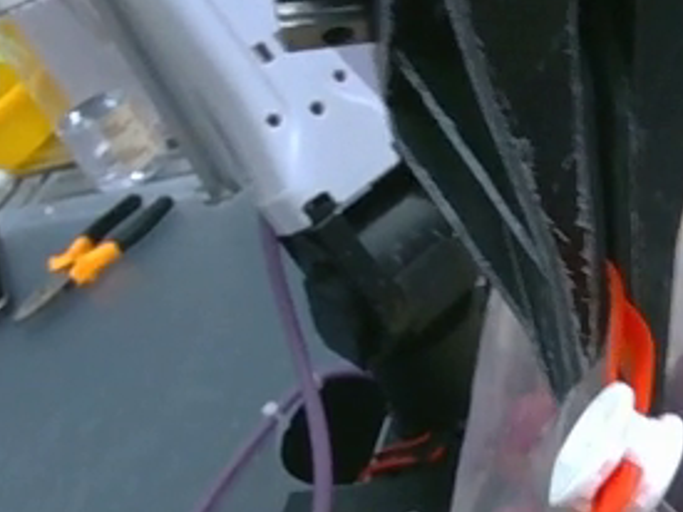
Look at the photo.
Which one is deeper in the image, the spot at (x=177, y=277) or the spot at (x=80, y=123)?
spot at (x=80, y=123)

I need to know: is the spot at (x=418, y=470) over 0.22 m from the camera?
Yes.

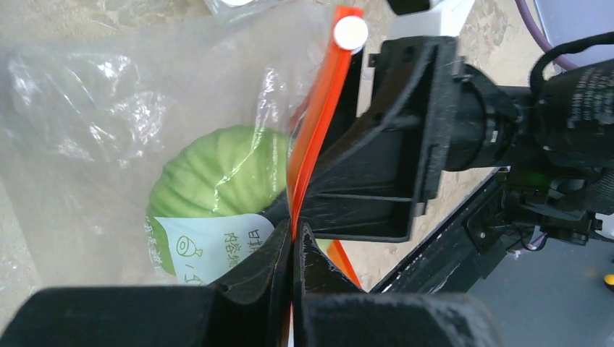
Which one is deeper in the image, the spot at (x=579, y=283) or the spot at (x=501, y=169)?
spot at (x=579, y=283)

I need to know: is the spot at (x=216, y=261) over 0.075 m from the camera?
Yes.

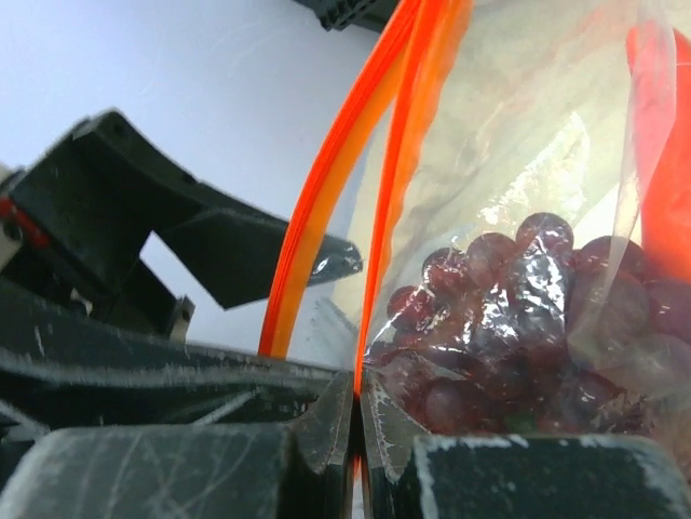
Which one is deeper in the image, the spot at (x=176, y=230) or the spot at (x=227, y=132)?
spot at (x=227, y=132)

I need to know: is the spot at (x=28, y=309) over 0.3 m from the camera?
No.

